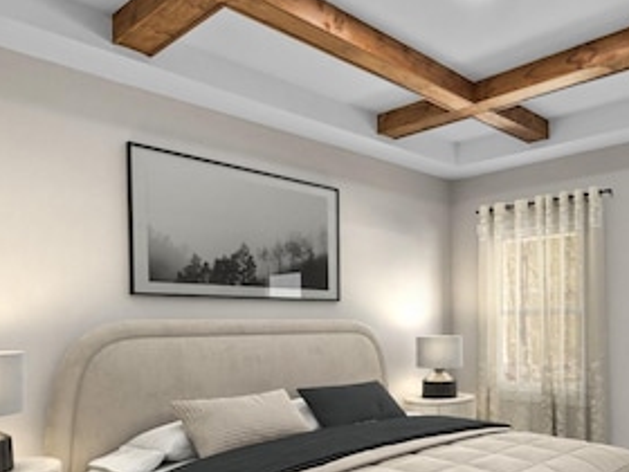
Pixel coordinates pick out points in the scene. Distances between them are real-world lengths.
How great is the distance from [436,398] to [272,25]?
2.79 metres

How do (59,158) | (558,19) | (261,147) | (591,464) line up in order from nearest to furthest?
(591,464), (558,19), (59,158), (261,147)

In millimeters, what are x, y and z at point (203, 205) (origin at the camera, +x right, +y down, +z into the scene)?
(-602, -154, 3891)

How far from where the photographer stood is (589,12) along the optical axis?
9.35ft

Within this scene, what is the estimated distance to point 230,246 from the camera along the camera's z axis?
13.0 feet

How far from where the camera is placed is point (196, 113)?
3.95 meters

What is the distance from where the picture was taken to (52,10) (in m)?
3.19

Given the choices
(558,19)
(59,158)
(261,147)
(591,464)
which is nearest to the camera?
(591,464)

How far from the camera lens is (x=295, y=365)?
3.93 metres

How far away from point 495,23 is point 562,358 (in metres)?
2.45

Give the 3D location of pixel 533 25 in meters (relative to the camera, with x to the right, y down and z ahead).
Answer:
(1.11, -1.05, 3.04)

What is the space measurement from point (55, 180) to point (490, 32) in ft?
7.55

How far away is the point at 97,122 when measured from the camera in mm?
3613

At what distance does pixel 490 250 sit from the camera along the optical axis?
483cm

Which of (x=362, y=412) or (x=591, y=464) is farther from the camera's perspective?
(x=362, y=412)

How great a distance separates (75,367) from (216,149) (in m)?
1.49

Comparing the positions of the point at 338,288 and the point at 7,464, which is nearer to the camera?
the point at 7,464

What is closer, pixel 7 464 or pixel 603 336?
pixel 7 464

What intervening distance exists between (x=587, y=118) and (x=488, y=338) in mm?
1874

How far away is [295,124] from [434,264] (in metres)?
1.76

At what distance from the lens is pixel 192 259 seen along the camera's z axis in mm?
3821

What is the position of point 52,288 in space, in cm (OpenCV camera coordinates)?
(-122, 29, 337)

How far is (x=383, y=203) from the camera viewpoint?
15.8 ft
